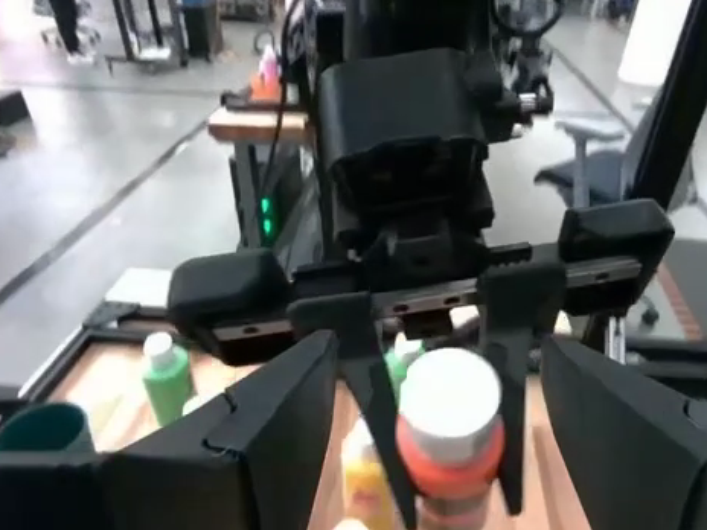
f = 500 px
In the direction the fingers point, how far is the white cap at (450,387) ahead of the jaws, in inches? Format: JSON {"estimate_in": 1.2}
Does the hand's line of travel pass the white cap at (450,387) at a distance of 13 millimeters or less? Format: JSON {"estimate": false}
